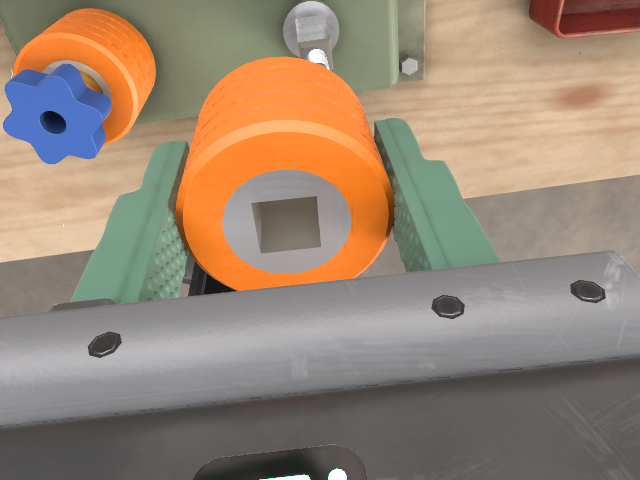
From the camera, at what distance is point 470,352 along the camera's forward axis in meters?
0.07

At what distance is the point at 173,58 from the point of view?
0.29 meters

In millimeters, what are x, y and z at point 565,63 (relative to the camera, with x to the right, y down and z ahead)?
(185, -133, 373)

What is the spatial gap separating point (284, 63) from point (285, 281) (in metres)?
0.06

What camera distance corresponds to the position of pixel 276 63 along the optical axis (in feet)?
0.48

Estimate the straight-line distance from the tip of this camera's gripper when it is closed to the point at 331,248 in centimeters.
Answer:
4.1

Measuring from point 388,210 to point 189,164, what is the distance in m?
0.05

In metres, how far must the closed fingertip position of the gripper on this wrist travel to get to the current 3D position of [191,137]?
0.25

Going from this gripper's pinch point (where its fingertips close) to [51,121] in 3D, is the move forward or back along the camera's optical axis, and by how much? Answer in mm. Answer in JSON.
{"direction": "forward", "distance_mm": 66}

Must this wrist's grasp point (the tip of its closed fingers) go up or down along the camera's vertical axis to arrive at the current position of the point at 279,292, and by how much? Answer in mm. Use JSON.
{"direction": "down", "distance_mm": 35}

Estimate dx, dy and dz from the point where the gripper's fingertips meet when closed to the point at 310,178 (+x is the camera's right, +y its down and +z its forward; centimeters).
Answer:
(0.9, 1.2, -3.8)

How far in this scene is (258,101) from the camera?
125 millimetres

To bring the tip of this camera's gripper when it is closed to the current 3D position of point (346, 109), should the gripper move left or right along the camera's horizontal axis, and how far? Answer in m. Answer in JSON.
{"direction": "right", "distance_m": 0.019}

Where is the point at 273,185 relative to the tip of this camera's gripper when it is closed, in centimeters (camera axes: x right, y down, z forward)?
(0.0, 1.3, -3.8)

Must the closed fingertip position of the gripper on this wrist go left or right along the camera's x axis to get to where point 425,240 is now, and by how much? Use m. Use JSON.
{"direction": "right", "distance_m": 0.034}

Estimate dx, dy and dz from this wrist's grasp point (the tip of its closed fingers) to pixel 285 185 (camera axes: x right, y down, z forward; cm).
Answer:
(0.3, 1.3, -3.8)

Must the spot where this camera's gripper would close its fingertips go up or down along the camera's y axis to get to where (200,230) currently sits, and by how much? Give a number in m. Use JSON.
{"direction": "down", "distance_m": 0.024}

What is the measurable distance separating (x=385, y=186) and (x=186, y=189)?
0.164ft

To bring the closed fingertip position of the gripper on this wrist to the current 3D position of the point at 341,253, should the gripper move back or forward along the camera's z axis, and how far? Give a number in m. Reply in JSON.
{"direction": "back", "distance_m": 0.023}

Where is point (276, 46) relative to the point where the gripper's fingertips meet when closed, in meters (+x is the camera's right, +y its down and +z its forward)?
(-0.014, -0.087, 0.130)
